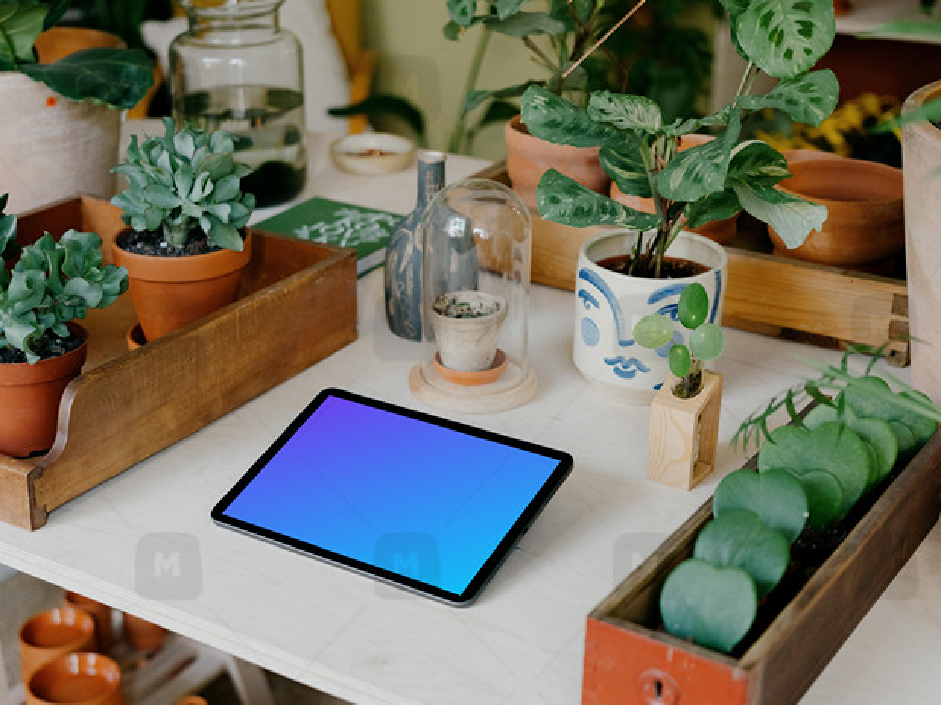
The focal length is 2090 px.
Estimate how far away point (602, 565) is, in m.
1.58
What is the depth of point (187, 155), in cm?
173.8
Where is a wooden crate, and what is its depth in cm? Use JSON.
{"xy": [766, 290], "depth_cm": 183.2}
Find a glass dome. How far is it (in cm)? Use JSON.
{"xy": [476, 298], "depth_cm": 175.8}
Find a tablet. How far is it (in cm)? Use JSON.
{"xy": [396, 493], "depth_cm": 161.9}
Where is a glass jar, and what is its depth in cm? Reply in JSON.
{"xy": [243, 84], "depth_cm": 223.5}
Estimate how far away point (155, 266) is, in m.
1.75
